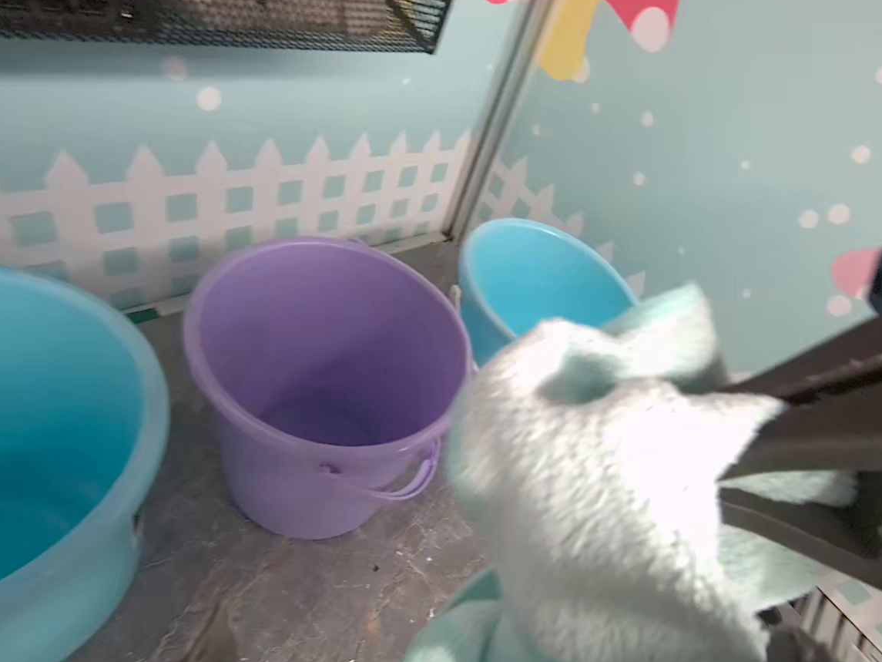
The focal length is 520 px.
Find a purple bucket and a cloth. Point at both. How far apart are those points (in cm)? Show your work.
Purple bucket: at (324, 340), depth ~ 52.0 cm
Cloth: at (601, 645), depth ~ 10.1 cm
Offset across the image ~ 21.2 cm
Depth offset = 52.0 - 10.1 = 41.9 cm
Straight-line distance = sqrt(offset across the image**2 + depth offset**2) = sqrt(21.2**2 + 41.9**2) = 47.0 cm
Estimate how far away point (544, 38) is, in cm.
68.9
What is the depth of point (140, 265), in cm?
55.1
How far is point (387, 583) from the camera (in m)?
0.48
